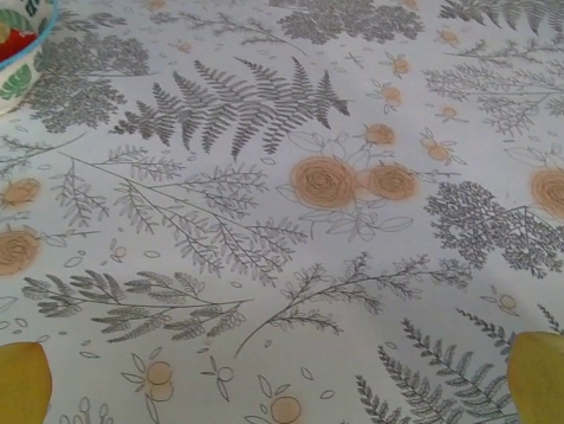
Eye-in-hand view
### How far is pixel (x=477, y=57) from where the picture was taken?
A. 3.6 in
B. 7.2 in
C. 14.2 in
C. 14.2 in

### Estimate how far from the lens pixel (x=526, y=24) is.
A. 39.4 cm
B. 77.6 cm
A. 39.4 cm

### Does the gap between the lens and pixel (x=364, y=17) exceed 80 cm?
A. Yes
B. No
B. No

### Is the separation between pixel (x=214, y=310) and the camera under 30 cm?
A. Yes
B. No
A. Yes

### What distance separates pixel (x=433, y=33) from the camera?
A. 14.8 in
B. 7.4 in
A. 14.8 in

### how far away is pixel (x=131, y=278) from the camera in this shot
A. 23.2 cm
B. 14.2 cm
A. 23.2 cm

